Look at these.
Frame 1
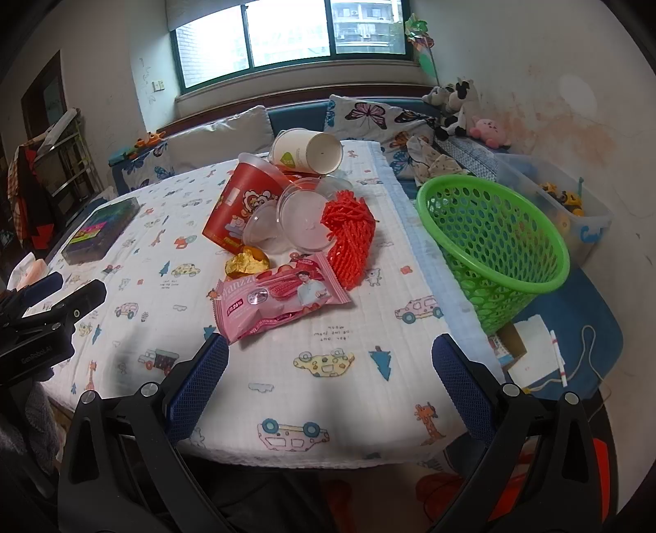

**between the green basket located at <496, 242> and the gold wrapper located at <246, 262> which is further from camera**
the green basket

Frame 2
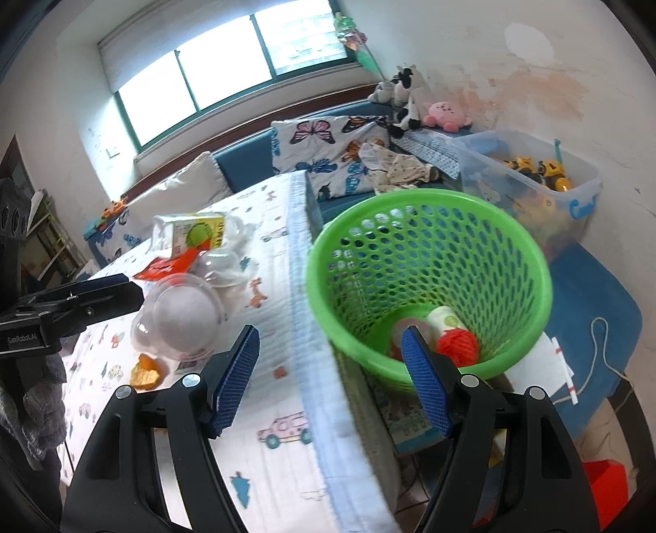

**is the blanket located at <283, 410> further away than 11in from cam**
no

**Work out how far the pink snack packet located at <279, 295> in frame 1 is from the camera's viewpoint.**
8.8in

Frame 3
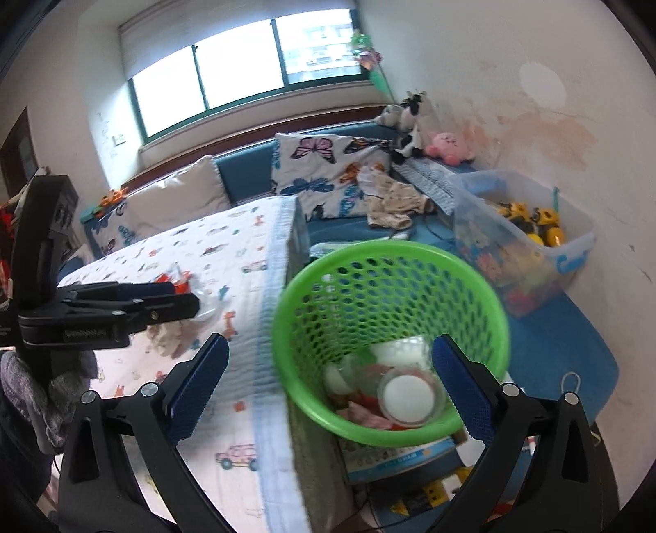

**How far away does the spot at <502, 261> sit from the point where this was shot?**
21.5in

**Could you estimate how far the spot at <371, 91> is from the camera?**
65.4in

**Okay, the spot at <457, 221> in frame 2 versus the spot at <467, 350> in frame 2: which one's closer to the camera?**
the spot at <467, 350> in frame 2

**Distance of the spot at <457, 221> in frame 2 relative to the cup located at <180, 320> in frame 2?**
15.1in

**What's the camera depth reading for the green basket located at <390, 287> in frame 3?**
15.6in

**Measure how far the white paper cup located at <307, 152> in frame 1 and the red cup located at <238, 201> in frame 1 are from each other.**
4.0in

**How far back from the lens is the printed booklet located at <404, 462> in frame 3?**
12.2in

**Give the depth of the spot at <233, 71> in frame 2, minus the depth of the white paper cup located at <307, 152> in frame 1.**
48.8in

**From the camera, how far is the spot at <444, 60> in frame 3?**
30.8in

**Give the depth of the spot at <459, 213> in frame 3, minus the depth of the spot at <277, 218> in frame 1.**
16.8in

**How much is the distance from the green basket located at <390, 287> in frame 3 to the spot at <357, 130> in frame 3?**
44.6in

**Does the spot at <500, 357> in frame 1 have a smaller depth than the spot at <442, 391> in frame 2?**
no

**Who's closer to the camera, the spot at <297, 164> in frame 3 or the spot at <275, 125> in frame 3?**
the spot at <297, 164> in frame 3

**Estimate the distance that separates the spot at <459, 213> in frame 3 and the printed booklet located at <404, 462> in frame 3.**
27.4in

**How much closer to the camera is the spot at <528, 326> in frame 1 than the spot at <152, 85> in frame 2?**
34.4in

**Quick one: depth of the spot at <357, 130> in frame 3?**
48.5in

